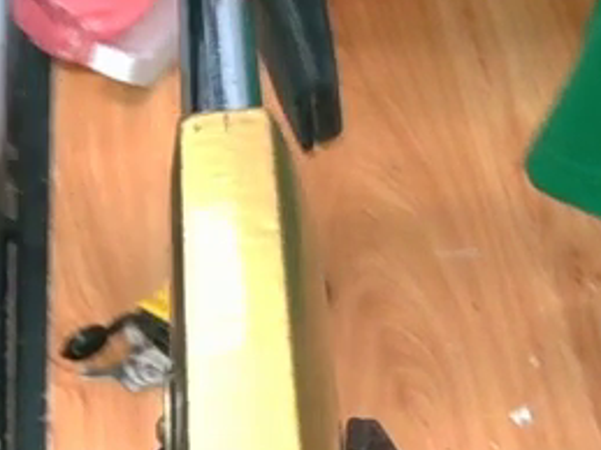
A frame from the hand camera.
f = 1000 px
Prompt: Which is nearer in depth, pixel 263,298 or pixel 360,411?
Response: Pixel 263,298.

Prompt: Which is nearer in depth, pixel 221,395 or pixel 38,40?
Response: Pixel 221,395.

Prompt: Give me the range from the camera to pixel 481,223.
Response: 20.4 in.

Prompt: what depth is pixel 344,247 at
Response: 20.5 in.

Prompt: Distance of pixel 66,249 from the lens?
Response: 21.2 in.

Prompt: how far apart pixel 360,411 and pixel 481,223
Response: 4.8 in.

